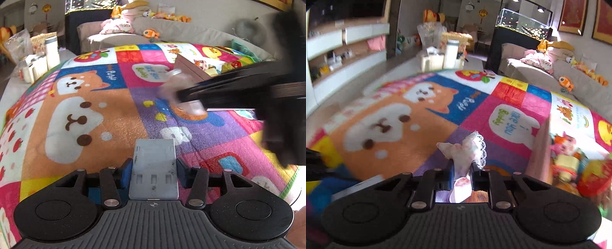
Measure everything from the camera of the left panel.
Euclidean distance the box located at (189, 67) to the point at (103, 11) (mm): 2405
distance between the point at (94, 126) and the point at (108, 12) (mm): 2527
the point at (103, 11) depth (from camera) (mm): 1687
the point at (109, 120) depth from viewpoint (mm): 224
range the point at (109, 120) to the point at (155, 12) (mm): 2091
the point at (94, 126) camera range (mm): 208
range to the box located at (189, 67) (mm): 326
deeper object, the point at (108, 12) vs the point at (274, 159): point at (108, 12)
